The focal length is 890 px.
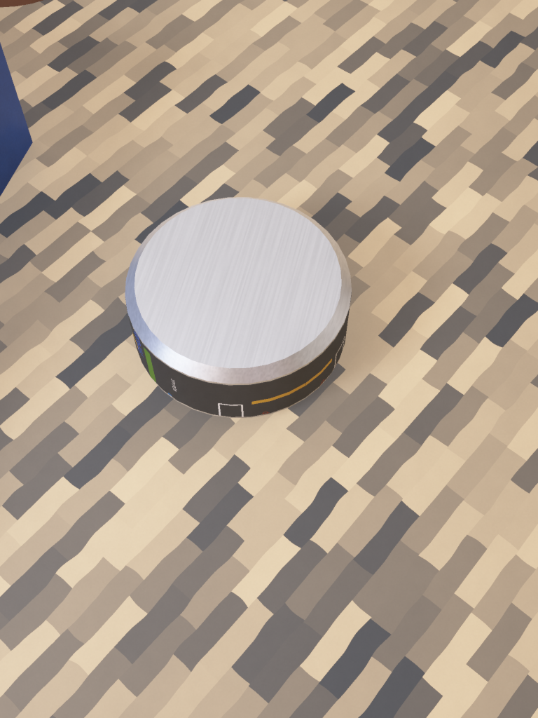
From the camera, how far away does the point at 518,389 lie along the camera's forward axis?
0.35m

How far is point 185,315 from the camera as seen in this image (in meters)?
0.32

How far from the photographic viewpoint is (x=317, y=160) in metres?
0.41

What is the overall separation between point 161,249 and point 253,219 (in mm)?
38

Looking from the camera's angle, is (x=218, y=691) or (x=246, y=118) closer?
(x=218, y=691)

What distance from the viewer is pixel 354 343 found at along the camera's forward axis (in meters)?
0.36

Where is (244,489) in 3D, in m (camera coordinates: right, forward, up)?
(-0.009, 0.328, -0.048)

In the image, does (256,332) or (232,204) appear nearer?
(256,332)

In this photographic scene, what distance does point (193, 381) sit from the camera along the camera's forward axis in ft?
1.05

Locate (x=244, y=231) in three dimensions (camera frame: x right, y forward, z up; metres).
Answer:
(-0.010, 0.344, 0.049)

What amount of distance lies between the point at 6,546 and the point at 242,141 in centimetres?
20.9

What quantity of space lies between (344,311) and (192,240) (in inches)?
2.54

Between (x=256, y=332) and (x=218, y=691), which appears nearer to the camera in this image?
(x=218, y=691)

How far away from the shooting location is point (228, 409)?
1.090 feet

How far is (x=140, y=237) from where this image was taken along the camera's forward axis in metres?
0.39

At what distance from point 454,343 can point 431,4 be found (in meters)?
0.20

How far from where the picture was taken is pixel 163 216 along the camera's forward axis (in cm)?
39.2
